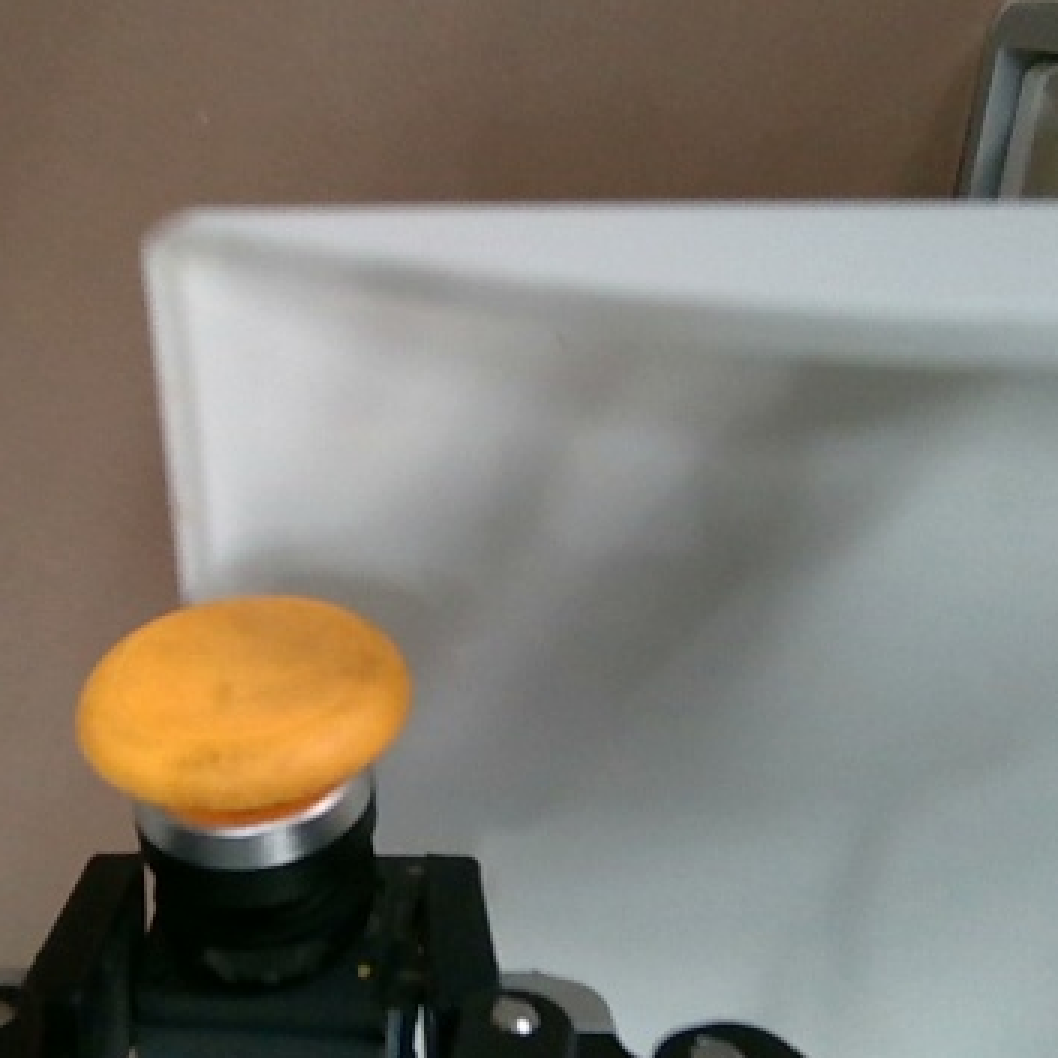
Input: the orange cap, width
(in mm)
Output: about 39 millimeters
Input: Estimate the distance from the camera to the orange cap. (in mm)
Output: about 132 millimeters
